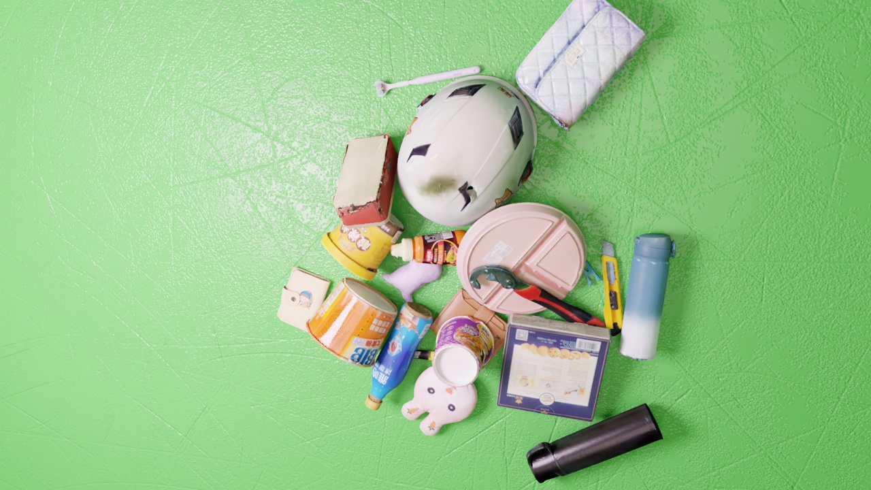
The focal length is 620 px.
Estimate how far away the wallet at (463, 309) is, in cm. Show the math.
Edge pixels: (444, 307), (500, 348)
Actual size across the view ≈ 13.1 cm
Size in pixels = sqrt((500 - 444)^2 + (348 - 307)^2) = 69 px
Distance = focal length * actual size / size in pixels = 620 * 13.1 / 69 = 117.7 cm
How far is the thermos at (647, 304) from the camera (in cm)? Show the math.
Edge pixels: (656, 233), (637, 359)
Actual size across the view ≈ 22.2 cm
Size in pixels = sqrt((656 - 637)^2 + (359 - 233)^2) = 127 px
Distance = focal length * actual size / size in pixels = 620 * 22.2 / 127 = 108.4 cm
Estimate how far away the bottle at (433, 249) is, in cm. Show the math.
Edge pixels: (391, 247), (458, 247)
Actual size across the view ≈ 12.0 cm
Size in pixels = 458 - 391 = 67 px
Distance = focal length * actual size / size in pixels = 620 * 12.0 / 67 = 111.0 cm
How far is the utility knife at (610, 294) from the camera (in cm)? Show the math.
Edge pixels: (610, 242), (614, 335)
Actual size across the view ≈ 16.7 cm
Size in pixels = sqrt((614 - 610)^2 + (335 - 242)^2) = 93 px
Distance = focal length * actual size / size in pixels = 620 * 16.7 / 93 = 111.3 cm
